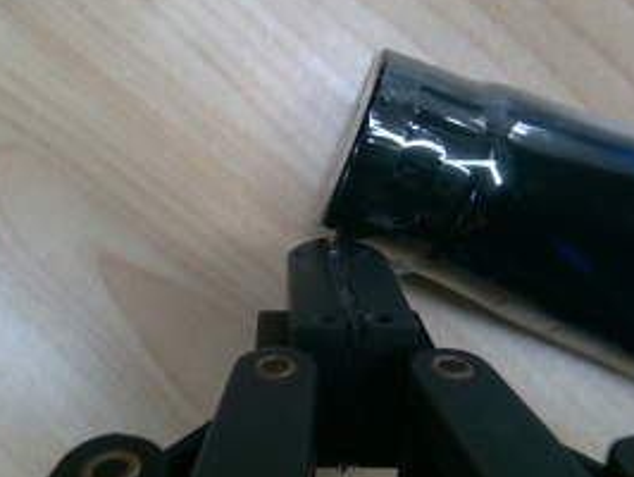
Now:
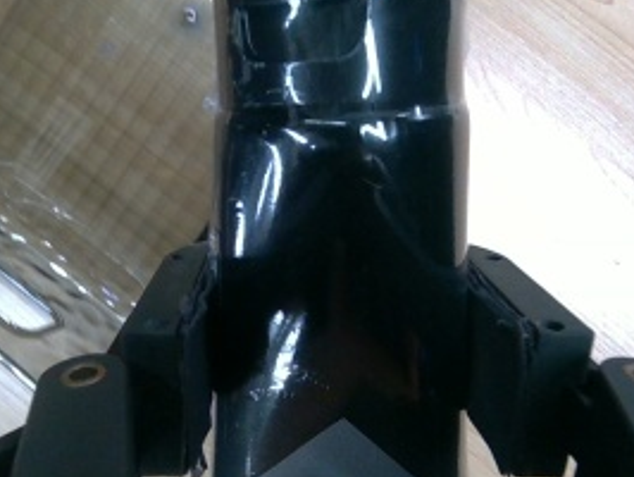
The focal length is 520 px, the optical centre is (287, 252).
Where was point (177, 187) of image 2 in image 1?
out of view
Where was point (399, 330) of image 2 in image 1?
moved
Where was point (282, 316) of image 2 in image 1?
moved
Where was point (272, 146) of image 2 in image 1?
moved
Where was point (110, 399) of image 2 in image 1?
on the gripper
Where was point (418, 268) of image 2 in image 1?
moved
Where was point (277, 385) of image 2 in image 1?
moved
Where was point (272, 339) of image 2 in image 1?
moved
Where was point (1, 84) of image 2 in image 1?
out of view
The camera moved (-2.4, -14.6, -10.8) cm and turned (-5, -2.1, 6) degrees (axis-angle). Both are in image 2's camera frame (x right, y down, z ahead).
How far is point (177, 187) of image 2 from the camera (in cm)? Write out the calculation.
Same point in image 1: out of view, so can't triangulate
Depth by eye ≈ 23.2 cm
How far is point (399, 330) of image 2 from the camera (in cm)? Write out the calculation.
Same point in image 1: it moved, so can't triangulate
Depth by eye ≈ 7.7 cm
